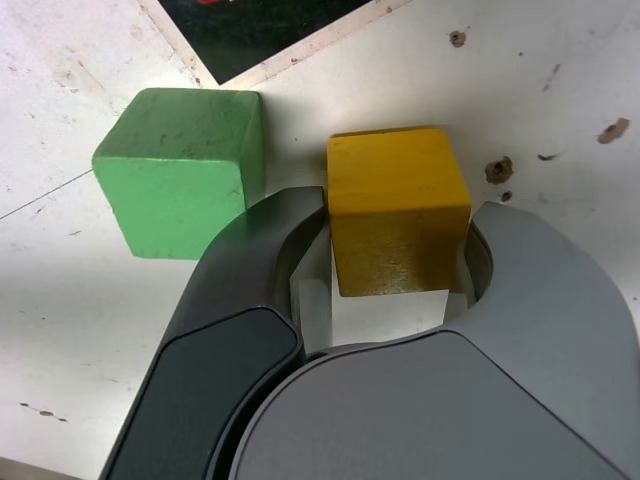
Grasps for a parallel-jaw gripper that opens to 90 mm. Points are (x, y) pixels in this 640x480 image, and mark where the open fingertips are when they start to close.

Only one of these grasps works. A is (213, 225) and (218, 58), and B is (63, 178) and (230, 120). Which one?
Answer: A

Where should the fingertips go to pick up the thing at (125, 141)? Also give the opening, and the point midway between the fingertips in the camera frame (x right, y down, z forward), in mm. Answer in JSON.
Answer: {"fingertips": [[86, 106], [274, 186]], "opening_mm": 64, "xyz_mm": [-43, -30, 131]}

